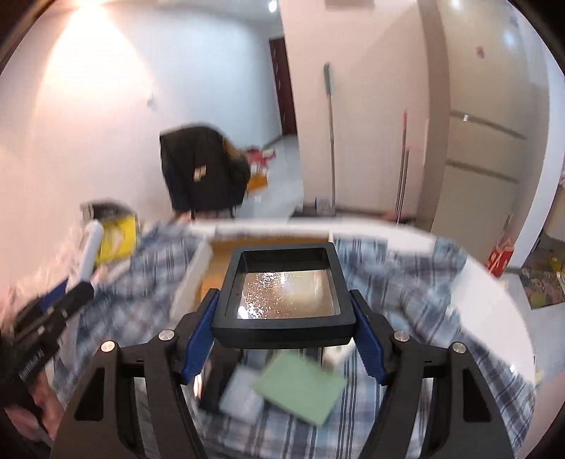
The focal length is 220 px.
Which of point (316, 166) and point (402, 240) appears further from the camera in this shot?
point (316, 166)

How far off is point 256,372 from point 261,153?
2816 mm

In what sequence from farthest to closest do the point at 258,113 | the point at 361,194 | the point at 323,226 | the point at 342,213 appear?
the point at 258,113 > the point at 342,213 > the point at 361,194 > the point at 323,226

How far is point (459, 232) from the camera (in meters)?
0.929

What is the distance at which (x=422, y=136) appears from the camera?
1.113 metres

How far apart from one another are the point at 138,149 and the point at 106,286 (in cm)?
168.2

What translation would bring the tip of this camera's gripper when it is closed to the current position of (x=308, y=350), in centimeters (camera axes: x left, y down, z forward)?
(-3.5, 11.6, 12.9)

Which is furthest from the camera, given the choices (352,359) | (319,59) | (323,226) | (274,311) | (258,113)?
(258,113)

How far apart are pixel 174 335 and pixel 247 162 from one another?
149.0cm

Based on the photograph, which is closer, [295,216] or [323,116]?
[323,116]

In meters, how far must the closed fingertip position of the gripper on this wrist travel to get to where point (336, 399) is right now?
0.170

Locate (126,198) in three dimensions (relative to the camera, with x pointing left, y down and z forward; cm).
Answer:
(131.2, -31.8, 147.5)

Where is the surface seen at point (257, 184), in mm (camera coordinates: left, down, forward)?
(259, -546, 2275)

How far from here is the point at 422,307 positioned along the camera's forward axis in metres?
0.241

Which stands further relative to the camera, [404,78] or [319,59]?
[319,59]

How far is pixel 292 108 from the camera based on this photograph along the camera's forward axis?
12.043 ft

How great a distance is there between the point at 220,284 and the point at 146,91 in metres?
2.031

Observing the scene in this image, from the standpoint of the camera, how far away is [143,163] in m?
1.567

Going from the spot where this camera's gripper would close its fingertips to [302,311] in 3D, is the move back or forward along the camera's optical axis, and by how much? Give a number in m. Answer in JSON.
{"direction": "back", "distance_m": 0.030}

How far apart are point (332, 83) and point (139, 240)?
1.407 meters

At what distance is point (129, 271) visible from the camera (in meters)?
0.396

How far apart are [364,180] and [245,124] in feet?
7.336

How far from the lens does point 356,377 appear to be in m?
0.217

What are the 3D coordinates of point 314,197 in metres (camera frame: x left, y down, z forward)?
(-0.265, -0.311, 1.734)

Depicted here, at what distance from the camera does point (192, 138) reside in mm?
1260

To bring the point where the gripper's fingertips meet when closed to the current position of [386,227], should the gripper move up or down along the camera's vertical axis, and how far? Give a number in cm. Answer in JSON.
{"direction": "up", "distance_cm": 5.4}

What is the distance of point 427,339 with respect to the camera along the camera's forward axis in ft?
0.707
